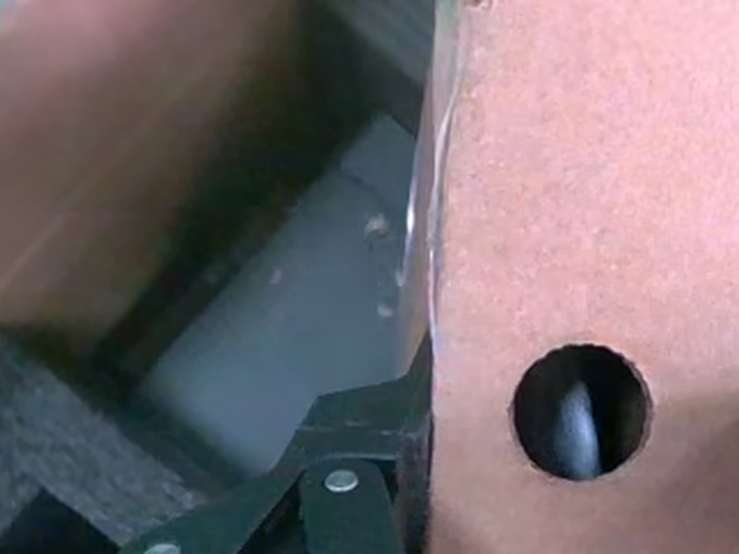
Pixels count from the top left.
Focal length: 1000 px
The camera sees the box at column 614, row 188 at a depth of 13.3 cm.
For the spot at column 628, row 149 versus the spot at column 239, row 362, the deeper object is the spot at column 239, row 362.
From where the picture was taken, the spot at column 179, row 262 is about 52.7 cm away.
